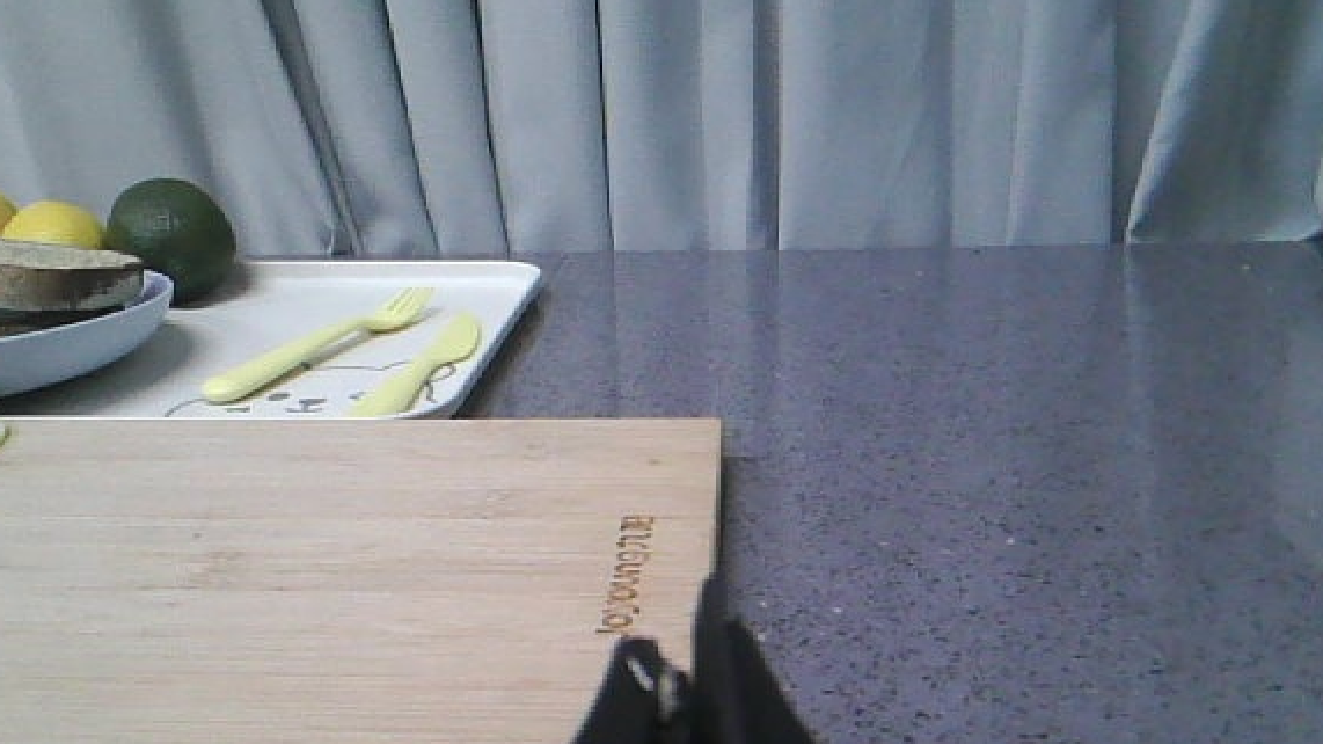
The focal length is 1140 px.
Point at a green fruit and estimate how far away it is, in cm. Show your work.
Pixel: (174, 232)
Opposite edges: (121, 192), (228, 272)
Span in the image = √((228 − 121)² + (272 − 192)²) = 134 px
True span ≈ 7.3 cm
Distance from the camera = focal length × true span / span in the image = 1140 × 7.3 / 134 = 62.1 cm
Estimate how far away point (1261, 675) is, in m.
0.30
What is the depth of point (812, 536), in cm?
37.5
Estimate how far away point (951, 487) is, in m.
0.41
